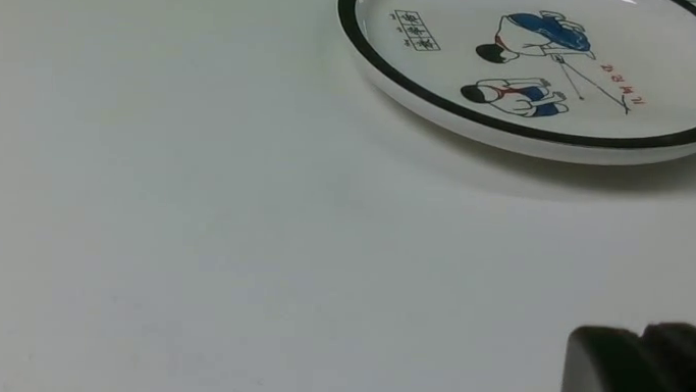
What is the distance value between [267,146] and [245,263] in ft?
0.23

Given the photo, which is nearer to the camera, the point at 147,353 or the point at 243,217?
the point at 147,353

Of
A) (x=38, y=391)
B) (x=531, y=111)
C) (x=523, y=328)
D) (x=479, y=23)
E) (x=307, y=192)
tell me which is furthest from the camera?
(x=479, y=23)

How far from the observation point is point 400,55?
1.414ft

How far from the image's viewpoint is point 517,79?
42.9cm

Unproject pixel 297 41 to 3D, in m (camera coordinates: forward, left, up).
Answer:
(0.445, 0.025, 0.075)

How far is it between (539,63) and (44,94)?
229 millimetres

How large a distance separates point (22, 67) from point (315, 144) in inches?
5.35

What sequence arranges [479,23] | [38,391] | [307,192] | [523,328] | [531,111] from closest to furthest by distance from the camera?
[38,391]
[523,328]
[307,192]
[531,111]
[479,23]

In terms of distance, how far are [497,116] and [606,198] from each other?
5.7cm

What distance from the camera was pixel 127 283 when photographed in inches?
12.00

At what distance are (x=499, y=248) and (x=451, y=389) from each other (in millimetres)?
72

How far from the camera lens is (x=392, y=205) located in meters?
0.36

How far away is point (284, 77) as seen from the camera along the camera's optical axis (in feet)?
1.37

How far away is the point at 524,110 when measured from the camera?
0.41 metres

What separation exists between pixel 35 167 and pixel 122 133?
4.0 cm

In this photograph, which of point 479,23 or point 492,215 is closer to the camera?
point 492,215

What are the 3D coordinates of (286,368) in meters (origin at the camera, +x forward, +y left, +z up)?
(0.286, 0.019, -0.053)

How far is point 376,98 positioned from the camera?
1.357 ft

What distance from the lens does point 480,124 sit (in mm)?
365

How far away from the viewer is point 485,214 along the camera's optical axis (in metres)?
0.36

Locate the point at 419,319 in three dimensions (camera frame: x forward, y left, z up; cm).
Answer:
(31.1, -2.4, -4.1)

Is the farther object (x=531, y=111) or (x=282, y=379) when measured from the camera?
(x=531, y=111)
